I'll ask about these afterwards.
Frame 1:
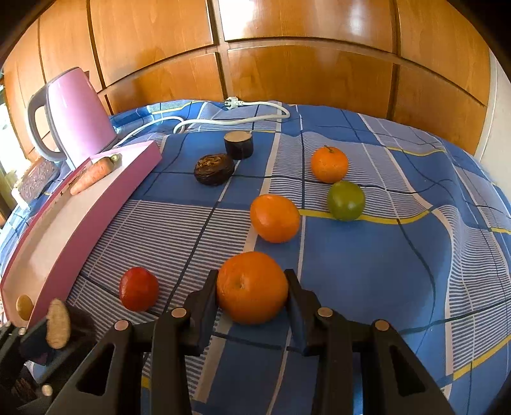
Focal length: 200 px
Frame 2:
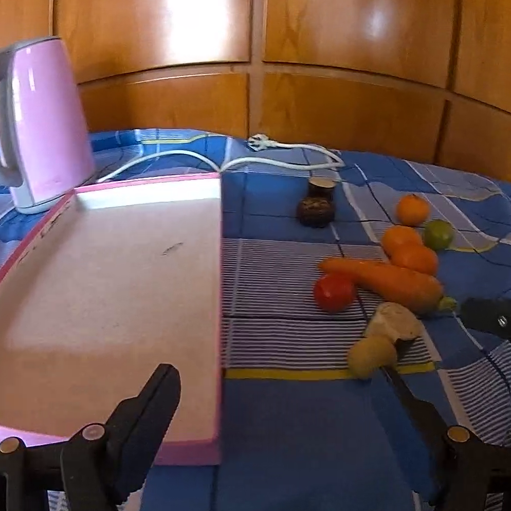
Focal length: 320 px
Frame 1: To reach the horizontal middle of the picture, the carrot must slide right.
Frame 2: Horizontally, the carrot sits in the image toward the right.
